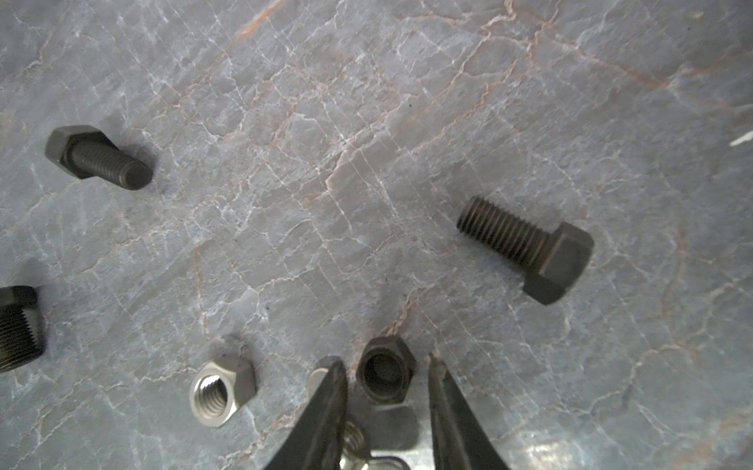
How far away along the pointing direction is the black nut at pixel (387,373) from the gripper fingertips, in centimetres?
about 0.8cm
